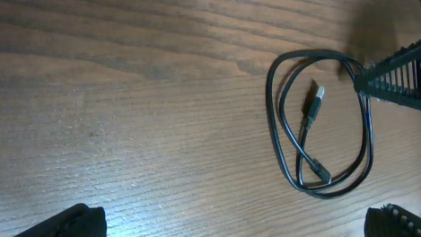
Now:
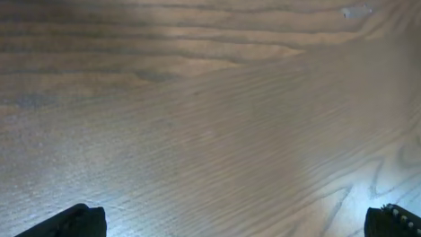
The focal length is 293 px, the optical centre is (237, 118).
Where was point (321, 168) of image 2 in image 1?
[379, 185]
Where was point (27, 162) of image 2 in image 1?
[143, 127]
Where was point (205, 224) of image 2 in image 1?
[271, 215]
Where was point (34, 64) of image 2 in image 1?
[161, 41]
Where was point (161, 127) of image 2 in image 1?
[250, 117]
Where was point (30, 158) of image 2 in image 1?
[146, 124]
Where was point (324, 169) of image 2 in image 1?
[381, 186]
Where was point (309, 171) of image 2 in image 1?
[367, 186]
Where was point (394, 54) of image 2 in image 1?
out of view
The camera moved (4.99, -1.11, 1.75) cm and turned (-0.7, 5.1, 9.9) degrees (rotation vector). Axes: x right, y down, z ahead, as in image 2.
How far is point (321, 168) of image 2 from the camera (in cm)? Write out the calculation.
In image 1: (379, 185)
Lens distortion: small
Without the rotation = (379, 185) rotated by (0.7, -5.1, -9.9) degrees = (356, 157)
Parallax in x = 356 − 321 = 35 px
Pixels from centre = 356 − 237 = 119 px
Depth = (focal length × move right − pixels from centre × move ahead) ÷ parallax = (293 × 4.99 − 119 × 1.75) ÷ 35 = (1462.07 − 208.25) ÷ 35 = 1253.82 ÷ 35 = 35.8 cm
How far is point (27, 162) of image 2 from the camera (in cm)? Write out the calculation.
In image 1: (143, 127)
Lens distortion: small
Without the rotation = (143, 127) rotated by (0.7, -5.1, -9.9) degrees = (116, 143)
Parallax in x = 116 − 27 = 89 px
Pixels from centre = 116 − 237 = -121 px
Depth = (focal length × move right − pixels from centre × move ahead) ÷ parallax = (293 × 4.99 − (-121) × 1.75) ÷ 89 = (1462.07 − (-211.75)) ÷ 89 = 1673.82 ÷ 89 = 18.8 cm
